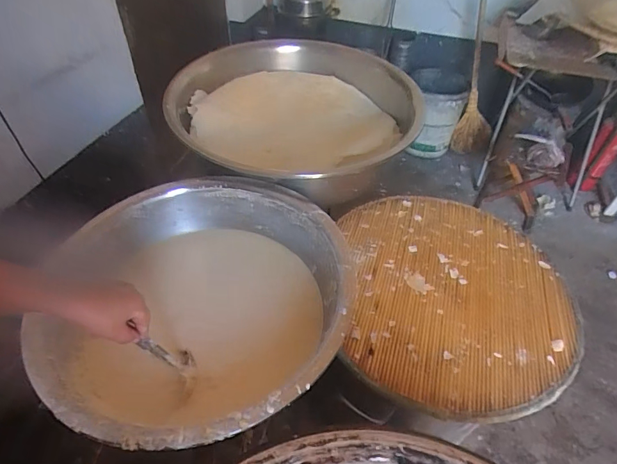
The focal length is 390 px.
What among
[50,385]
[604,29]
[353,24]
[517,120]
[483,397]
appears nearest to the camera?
[50,385]

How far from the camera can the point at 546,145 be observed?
1597mm

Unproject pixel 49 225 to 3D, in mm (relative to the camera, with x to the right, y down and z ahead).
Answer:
(-772, -18, 1174)

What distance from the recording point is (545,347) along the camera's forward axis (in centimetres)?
79.7

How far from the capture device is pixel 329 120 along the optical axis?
1.229 metres

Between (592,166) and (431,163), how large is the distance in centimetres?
74.6

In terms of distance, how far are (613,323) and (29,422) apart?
6.298 ft

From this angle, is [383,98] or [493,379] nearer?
[493,379]

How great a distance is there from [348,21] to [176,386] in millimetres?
1999

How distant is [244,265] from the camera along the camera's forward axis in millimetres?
900

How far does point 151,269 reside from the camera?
33.04 inches

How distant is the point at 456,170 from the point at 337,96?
1.215 metres

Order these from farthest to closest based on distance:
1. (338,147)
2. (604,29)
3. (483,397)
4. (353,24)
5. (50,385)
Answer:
(353,24) > (604,29) > (338,147) > (483,397) > (50,385)

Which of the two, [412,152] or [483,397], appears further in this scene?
[412,152]

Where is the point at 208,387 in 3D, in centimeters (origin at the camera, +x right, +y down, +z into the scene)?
(-17.5, 27.0, 68.6)

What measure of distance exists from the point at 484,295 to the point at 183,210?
2.345 feet

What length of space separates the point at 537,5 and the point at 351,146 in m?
0.997

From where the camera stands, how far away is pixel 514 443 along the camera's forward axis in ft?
3.865

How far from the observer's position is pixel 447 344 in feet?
2.629

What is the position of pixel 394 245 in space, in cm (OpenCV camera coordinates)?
(21.5, 3.3, 98.6)

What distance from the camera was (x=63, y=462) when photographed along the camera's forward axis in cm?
98.2

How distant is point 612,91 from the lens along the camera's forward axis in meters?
1.671

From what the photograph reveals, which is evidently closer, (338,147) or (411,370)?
(411,370)
